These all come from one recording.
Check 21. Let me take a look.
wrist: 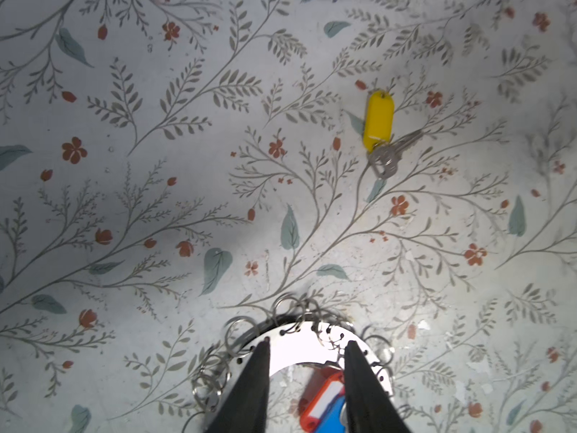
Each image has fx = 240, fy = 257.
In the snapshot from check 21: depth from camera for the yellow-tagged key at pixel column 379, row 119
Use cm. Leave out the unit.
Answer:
18.9
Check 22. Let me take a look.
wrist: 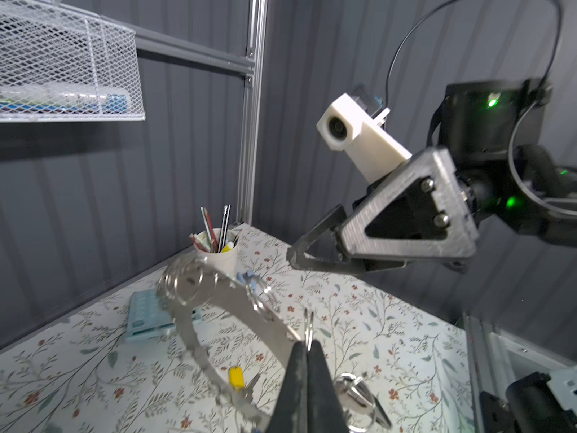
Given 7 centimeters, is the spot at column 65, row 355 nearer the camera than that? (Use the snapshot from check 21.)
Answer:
No.
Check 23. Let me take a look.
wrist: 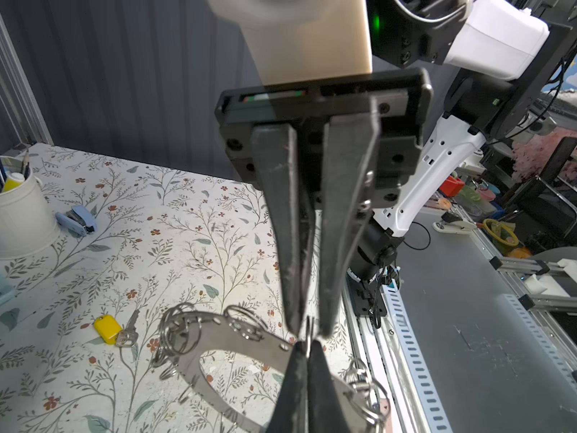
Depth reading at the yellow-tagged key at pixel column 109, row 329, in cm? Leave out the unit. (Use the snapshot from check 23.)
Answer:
36.4
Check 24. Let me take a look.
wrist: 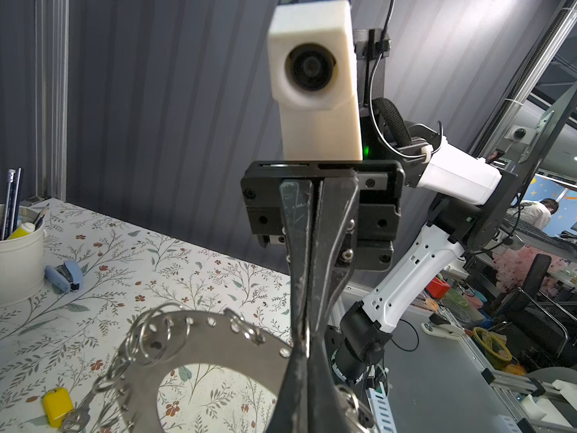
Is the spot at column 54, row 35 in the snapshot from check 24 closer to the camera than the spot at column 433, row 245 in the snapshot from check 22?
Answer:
No.
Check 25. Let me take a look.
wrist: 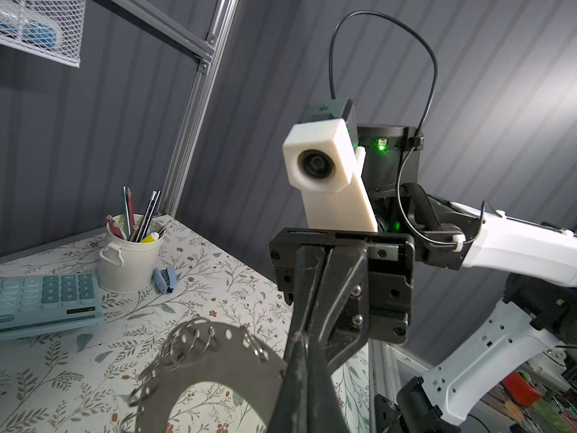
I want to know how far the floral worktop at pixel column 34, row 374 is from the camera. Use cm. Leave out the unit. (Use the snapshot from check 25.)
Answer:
34.3
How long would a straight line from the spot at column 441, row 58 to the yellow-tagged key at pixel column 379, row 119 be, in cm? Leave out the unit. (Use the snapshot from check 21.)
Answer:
8.0
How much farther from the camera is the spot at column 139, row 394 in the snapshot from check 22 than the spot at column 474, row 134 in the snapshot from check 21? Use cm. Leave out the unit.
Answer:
19.0
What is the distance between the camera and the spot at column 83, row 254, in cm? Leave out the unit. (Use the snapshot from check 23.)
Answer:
43.9
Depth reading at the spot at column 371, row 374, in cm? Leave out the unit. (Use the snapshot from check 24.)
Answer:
51.9
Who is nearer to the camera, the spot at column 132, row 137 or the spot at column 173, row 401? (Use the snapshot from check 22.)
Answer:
spot at column 173, row 401
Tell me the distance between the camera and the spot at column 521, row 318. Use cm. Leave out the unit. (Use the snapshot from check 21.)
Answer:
19.0
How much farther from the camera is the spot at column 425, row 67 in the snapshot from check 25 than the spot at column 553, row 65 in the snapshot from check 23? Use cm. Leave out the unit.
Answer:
27.2
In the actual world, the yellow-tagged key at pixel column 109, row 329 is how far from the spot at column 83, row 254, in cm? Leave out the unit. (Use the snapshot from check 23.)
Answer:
15.0
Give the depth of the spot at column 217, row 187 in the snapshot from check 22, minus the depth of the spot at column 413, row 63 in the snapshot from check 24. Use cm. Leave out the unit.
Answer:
19.3
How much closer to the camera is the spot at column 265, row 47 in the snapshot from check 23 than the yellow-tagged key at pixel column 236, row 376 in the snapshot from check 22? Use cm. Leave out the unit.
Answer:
32.5
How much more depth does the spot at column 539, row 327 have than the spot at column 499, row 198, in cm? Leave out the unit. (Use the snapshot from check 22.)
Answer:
34.4
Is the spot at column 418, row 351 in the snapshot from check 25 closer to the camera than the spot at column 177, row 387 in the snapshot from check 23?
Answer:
No.
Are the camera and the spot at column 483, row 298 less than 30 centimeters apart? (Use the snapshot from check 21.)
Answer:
Yes.
